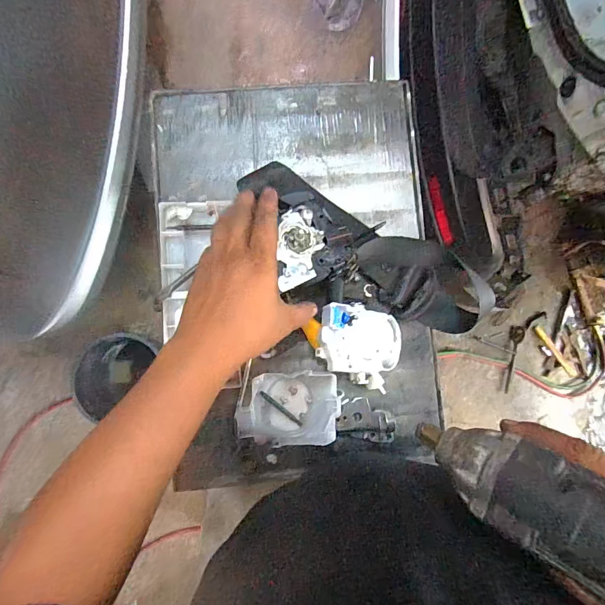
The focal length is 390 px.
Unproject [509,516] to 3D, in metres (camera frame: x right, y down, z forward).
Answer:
(0.121, 0.126, 0.235)

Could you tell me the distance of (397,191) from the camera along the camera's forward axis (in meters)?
0.507

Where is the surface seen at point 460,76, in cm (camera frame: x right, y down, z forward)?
(37.7, -54.1, 95.3)

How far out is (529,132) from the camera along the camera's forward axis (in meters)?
0.928

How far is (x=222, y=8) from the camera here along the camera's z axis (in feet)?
5.074

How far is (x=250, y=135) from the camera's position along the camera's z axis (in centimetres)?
49.6

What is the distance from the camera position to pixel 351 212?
0.500 metres

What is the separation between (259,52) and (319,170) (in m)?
1.302

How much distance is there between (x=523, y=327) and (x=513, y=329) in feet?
0.112

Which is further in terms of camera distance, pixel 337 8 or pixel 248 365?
pixel 337 8

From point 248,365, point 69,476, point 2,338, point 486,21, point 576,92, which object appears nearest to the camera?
point 69,476

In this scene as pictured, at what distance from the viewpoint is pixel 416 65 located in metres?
0.991

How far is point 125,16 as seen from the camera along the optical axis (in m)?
1.000

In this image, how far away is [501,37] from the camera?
2.962 ft

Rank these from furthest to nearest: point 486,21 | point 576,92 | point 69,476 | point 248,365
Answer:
point 486,21 > point 576,92 > point 248,365 > point 69,476

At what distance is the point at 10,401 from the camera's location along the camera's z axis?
4.130 feet

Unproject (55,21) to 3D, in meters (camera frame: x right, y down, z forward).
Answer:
(-0.487, -0.554, 0.763)

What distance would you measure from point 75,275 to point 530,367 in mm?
1473

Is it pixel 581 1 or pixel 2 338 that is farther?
pixel 2 338

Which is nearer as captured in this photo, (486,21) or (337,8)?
(486,21)

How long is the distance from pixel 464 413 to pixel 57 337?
4.616 feet

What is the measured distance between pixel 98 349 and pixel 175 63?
1119mm

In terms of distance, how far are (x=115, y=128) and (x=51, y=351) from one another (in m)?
0.774
